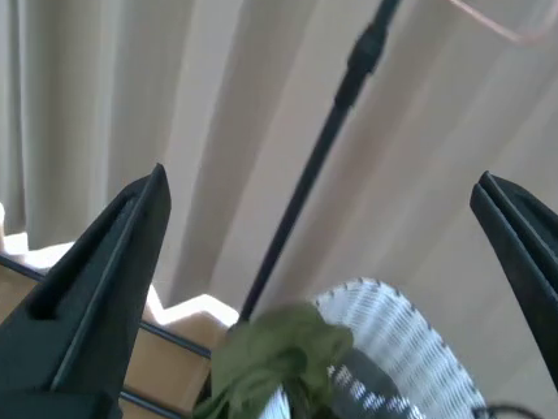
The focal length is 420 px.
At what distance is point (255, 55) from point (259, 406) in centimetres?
53.4

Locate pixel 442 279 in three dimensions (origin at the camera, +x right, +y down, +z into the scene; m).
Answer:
(0.357, 0.152, 0.907)

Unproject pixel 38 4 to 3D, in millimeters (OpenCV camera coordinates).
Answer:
(-404, -345, 713)

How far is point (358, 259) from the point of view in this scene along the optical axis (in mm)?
921

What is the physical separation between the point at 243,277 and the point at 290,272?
0.131 meters

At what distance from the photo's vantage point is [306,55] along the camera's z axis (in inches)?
26.98

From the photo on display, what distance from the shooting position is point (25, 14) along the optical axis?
2.367ft

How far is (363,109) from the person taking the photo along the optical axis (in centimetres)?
71.7

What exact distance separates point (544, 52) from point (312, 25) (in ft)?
1.141

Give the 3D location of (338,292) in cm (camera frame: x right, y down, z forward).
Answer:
(10.6, 14.5, 74.0)

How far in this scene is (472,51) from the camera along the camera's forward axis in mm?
625

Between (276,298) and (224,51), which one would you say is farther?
(276,298)

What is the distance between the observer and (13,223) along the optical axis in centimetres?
101.3

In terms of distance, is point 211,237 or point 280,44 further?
point 211,237

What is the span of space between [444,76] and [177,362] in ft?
2.562

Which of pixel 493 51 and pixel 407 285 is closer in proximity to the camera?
pixel 493 51

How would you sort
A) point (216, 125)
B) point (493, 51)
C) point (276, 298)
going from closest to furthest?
point (493, 51)
point (216, 125)
point (276, 298)

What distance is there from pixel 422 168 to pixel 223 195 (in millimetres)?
409

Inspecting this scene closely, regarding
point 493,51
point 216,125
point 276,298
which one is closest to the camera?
point 493,51

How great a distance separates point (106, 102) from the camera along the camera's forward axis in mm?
804

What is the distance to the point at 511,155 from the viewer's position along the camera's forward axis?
2.325 feet

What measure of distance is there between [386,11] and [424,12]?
219mm

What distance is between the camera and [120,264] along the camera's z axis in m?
0.151
